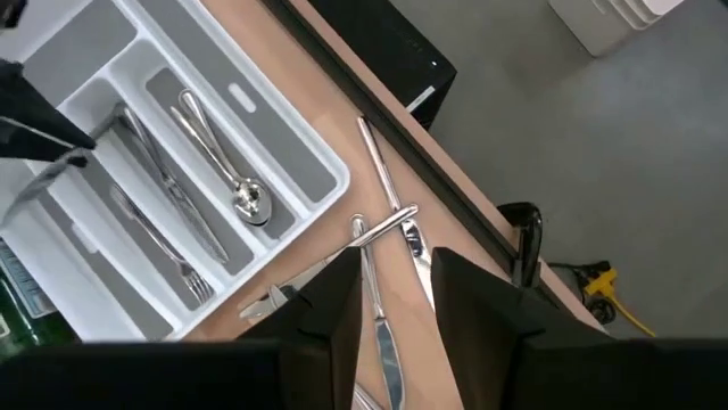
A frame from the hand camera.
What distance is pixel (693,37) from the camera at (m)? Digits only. 1.213
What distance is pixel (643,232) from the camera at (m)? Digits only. 1.190
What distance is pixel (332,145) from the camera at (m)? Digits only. 0.403
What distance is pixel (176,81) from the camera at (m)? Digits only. 0.416
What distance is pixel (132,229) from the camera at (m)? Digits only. 0.411
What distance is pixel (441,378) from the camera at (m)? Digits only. 0.385
